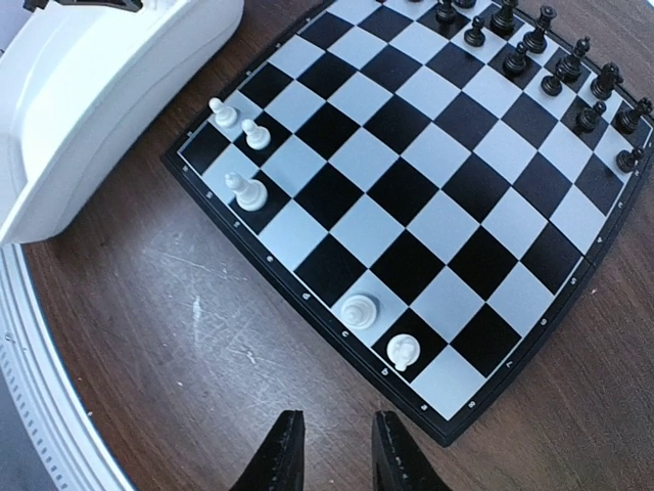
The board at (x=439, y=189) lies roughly 15 cm from the fingertips.
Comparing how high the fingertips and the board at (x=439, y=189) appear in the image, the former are lower.
